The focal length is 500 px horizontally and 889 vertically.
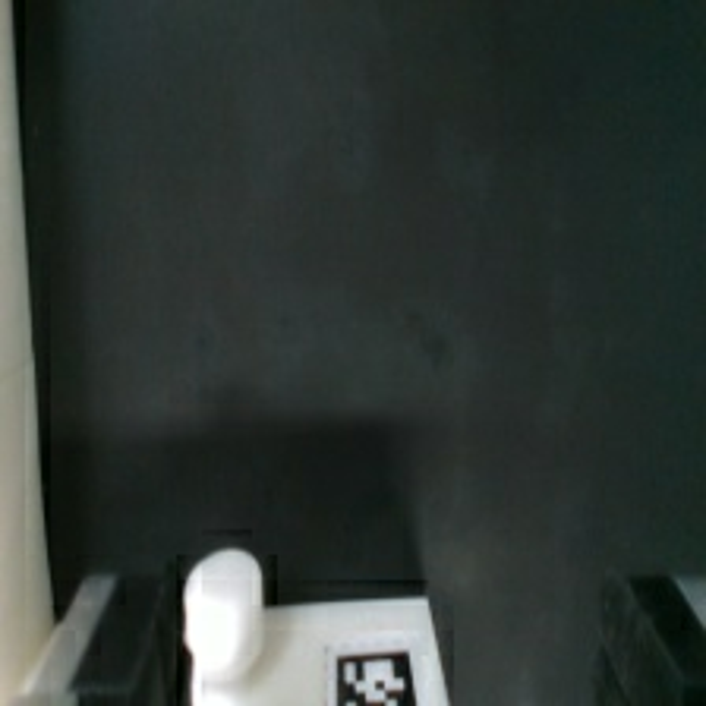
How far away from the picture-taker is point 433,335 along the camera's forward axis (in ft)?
0.47

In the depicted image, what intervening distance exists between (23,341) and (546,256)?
145 millimetres

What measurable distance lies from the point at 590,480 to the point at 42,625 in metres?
0.17

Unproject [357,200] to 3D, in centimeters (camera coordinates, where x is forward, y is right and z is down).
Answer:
(13.8, 0.0, -2.3)

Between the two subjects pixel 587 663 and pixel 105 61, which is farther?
pixel 587 663

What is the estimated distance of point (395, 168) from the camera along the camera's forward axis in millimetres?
137

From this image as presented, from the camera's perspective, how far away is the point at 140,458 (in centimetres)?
14.5

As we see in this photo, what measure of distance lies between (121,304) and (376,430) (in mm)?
75

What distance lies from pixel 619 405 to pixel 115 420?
14.7cm

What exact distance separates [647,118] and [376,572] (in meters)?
0.11

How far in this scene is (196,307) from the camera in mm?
140

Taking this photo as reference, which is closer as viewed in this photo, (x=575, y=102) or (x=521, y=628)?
(x=575, y=102)

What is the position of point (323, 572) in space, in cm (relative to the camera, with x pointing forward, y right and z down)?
(15.2, -1.1, 3.9)

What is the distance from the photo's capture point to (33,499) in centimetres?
14.2

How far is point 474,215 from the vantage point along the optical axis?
13.9cm

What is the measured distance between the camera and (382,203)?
138mm

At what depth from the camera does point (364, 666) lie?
13.4cm

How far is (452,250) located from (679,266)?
0.215ft

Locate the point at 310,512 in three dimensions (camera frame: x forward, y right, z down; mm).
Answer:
(149, -14, 28)

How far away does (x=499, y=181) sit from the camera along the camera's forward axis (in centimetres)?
13.8

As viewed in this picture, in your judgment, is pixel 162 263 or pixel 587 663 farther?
pixel 587 663
